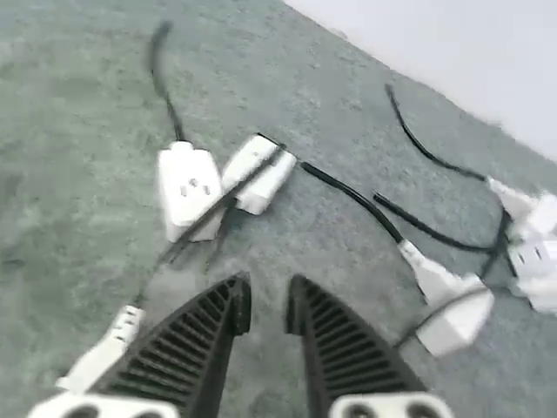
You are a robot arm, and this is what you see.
**Which would the camera see as farther away: the spot at pixel <485, 247> or the outlet socket at <187, 186>?**
the spot at pixel <485, 247>

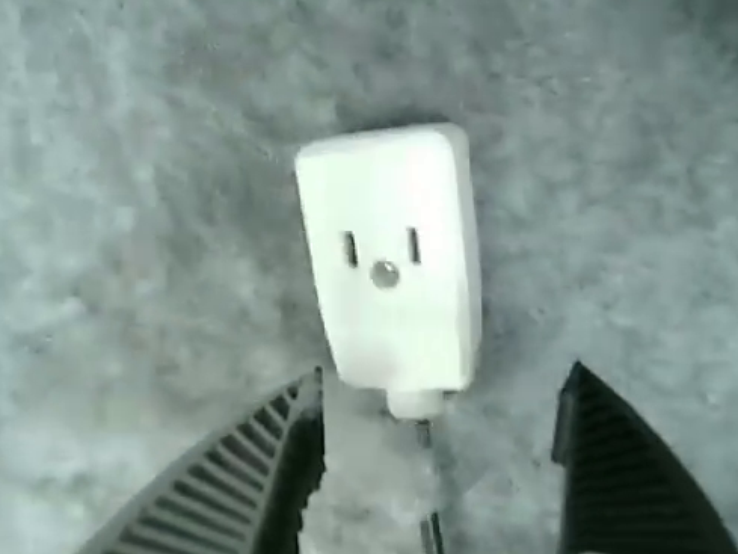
**Which would the camera see as farther away: the spot at pixel <130, 405> or the white single outlet at <390, 257>?**
the spot at pixel <130, 405>

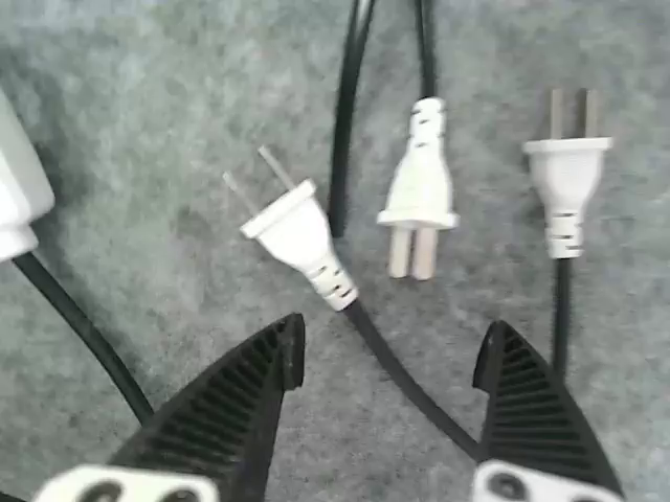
**Which would the camera see as farther away: the tilted plug at <295, 235> or the spot at pixel <615, 124>?**
the spot at pixel <615, 124>

